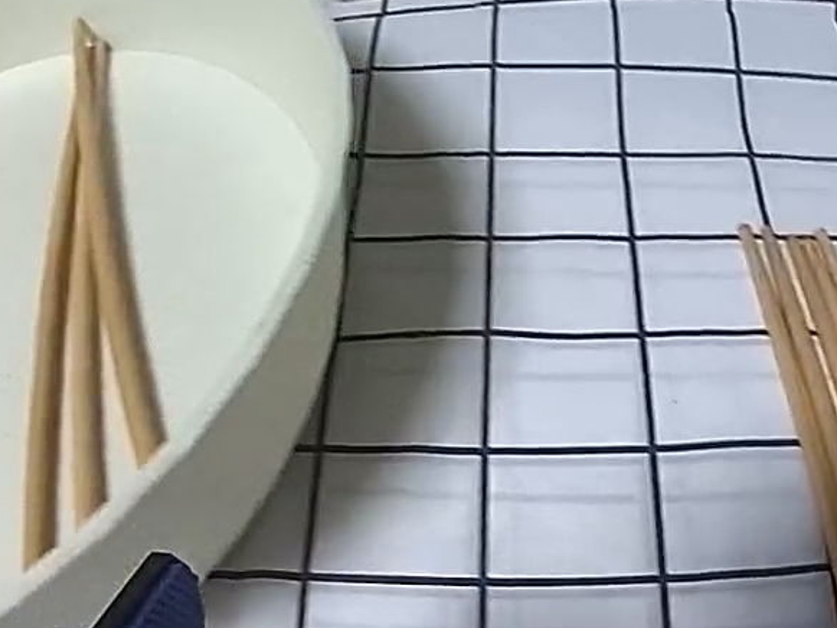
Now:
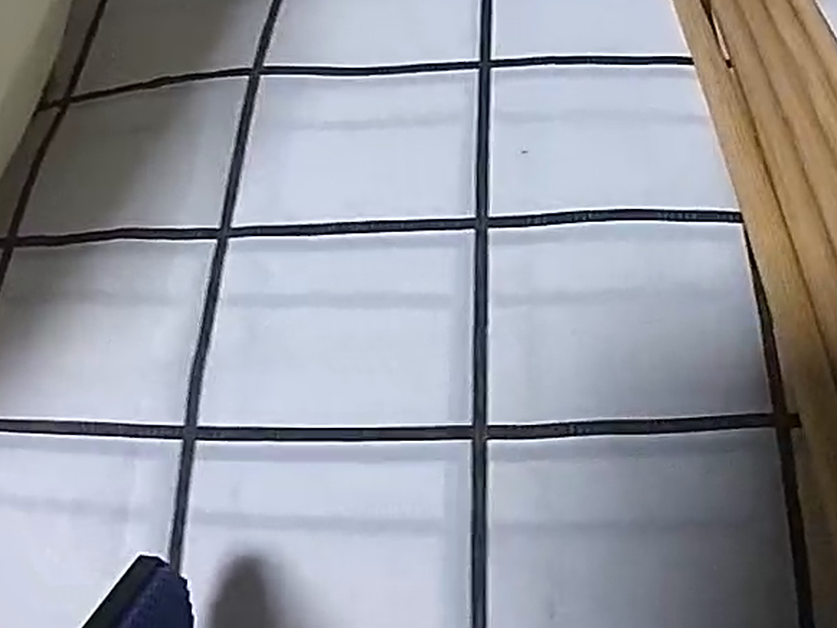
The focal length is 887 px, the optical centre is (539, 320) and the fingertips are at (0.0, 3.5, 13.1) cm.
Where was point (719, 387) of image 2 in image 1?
[787, 552]
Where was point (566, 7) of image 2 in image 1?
[682, 288]
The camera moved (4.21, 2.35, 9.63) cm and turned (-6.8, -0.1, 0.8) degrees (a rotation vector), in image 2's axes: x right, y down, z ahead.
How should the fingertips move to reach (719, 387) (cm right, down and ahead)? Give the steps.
Match in image 1: (787, 552)
Lens distortion: too large to triangulate
Depth ≈ 13.8 cm
Right of the camera = (x - centre x) · depth / focal length = (719 - 539) · 13.8 / 887 = 2.8 cm
Down from the camera = (y - centre y) · depth / focal length = (387 - 320) · 13.8 / 887 = 1.0 cm
Offset = (right, down, depth) - fingertips = (2.8, 1.0, 13.8) - (0.0, 3.5, 13.1) = (2.8, -2.5, 0.7) cm
Between the fingers? no
